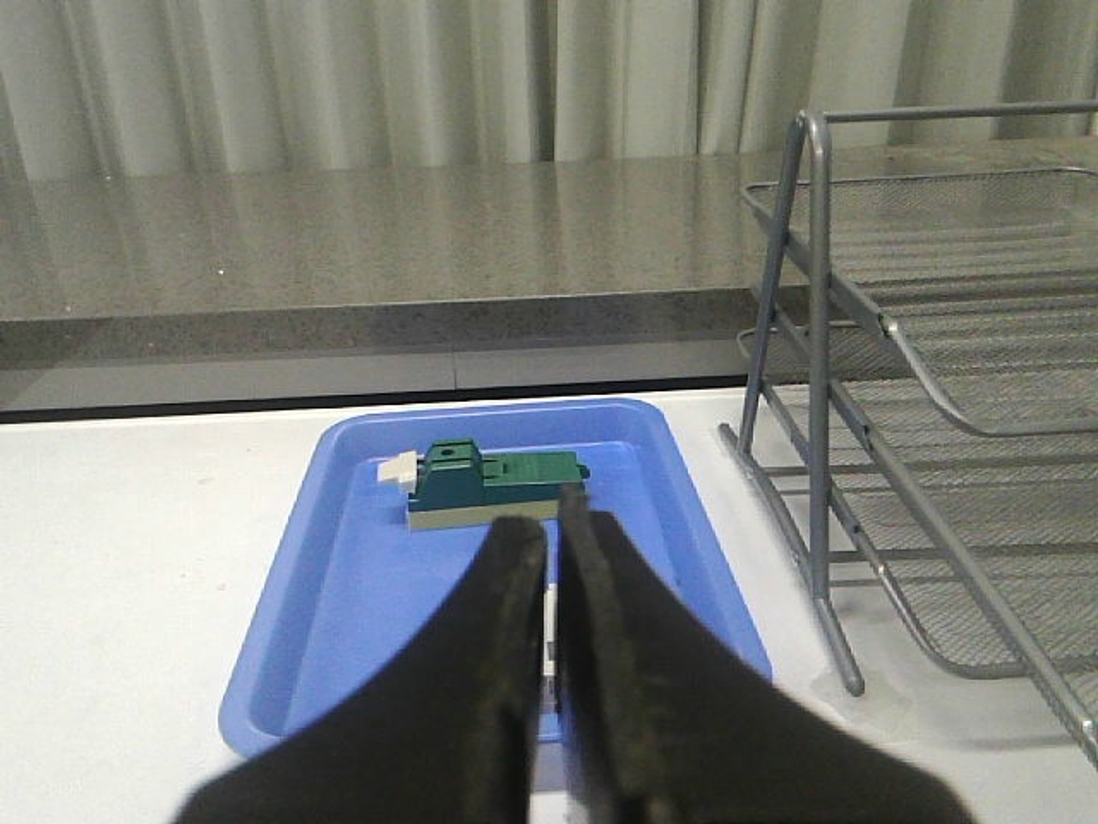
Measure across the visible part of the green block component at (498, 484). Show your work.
Real size ≈ 9.6 cm
Edges: (416, 484), (561, 484)
Apparent size = 561 - 416 = 145 px
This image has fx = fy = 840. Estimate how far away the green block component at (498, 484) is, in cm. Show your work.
Depth = focal length × real size / apparent size = 840 × 9.6 / 145 = 55.6 cm
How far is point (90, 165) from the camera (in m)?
1.243
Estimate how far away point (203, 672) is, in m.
0.459
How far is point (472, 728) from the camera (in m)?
0.068
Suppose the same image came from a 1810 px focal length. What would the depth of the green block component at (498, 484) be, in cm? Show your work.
Depth = focal length × real size / apparent size = 1810 × 9.6 / 145 = 119.8 cm
